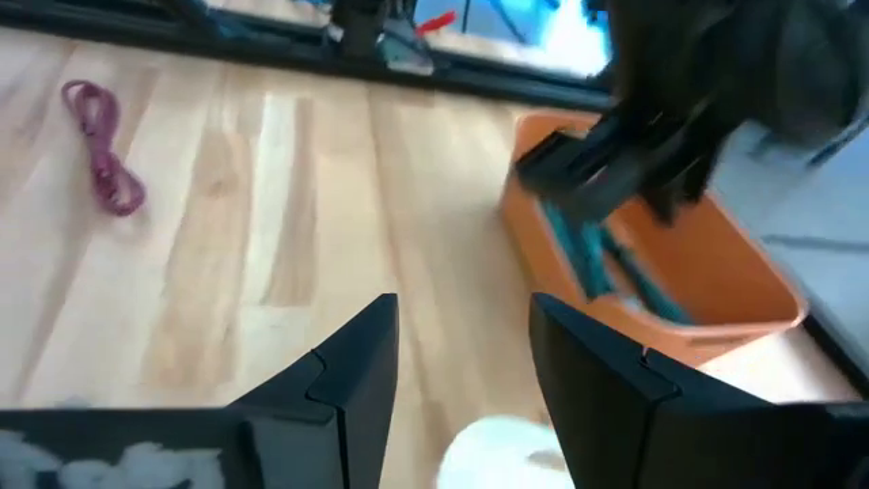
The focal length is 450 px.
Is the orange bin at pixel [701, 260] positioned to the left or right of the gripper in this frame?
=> The orange bin at pixel [701, 260]? right.
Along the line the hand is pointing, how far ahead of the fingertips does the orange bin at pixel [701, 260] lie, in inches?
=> Looks like 8.1 in.
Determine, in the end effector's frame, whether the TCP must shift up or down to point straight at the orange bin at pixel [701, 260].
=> Move down.
